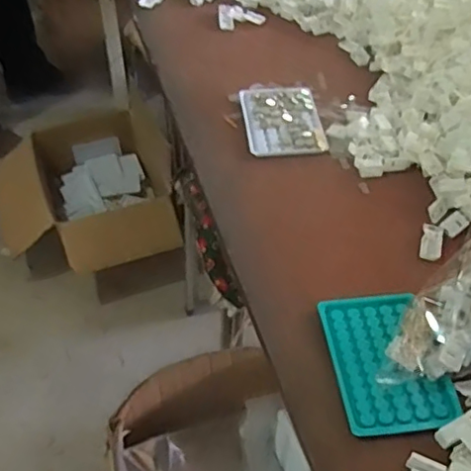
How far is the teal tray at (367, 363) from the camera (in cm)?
51.4
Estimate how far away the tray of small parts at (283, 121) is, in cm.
74.0
